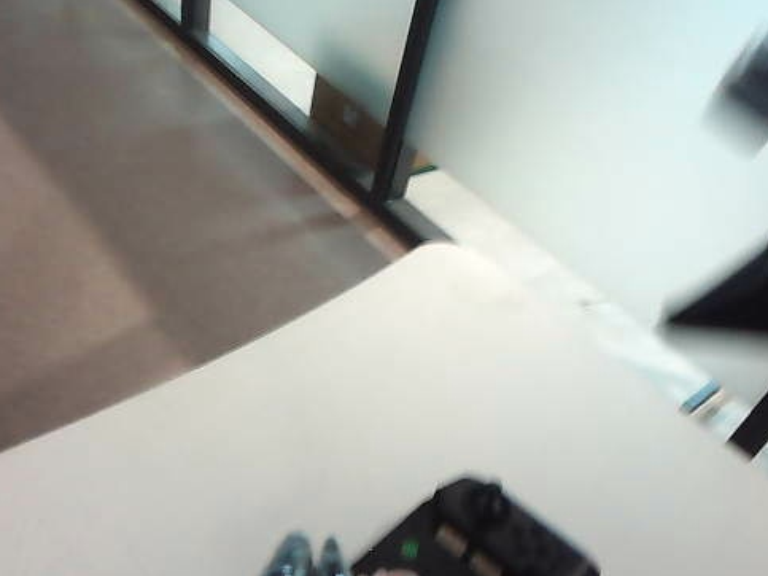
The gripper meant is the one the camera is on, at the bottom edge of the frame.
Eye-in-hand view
Q: how far ahead of the gripper tips is the remote control at (496,565) along its axis
A. 0.13 metres
B. 0.23 metres
C. 0.38 metres
A: B
Q: Check whether the remote control at (496,565) lies right of the TCP.
A. Yes
B. No
A: A
